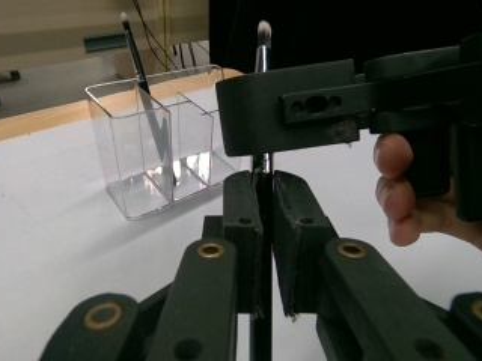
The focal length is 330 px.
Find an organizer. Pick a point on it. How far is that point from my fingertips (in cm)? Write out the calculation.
Where the fingertips would meet: at (259, 198), depth ≈ 11.2 cm
Organizer: at (166, 161), depth ≈ 27.1 cm
Ahead = object depth - fingertip depth = 27.1 - 11.2 = 15.9 cm
Right of the fingertips ≈ -6.2 cm
Down from the fingertips ≈ -2.1 cm
Total distance = √(ahead² + right² + down²) = √(15.9² + (-6.2)² + (-2.1)²) = 17.2 cm
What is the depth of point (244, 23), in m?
1.242
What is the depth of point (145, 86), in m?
0.277
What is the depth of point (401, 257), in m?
0.276
